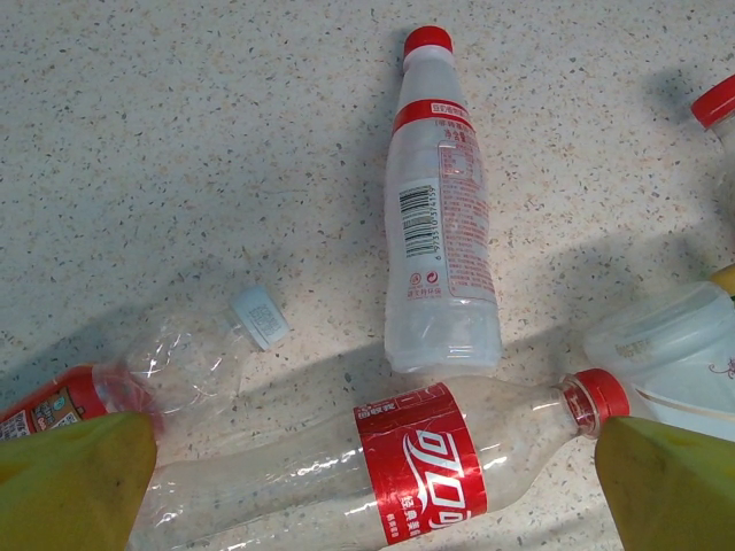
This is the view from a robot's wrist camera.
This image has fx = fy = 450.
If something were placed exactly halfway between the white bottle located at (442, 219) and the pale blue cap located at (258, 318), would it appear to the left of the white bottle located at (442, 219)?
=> yes
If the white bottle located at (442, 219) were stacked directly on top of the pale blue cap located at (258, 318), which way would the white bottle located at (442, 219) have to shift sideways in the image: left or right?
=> left
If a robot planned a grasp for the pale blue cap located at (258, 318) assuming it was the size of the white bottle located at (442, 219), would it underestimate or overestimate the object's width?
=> overestimate
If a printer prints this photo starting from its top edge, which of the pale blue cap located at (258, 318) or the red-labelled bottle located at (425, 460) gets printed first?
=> the pale blue cap
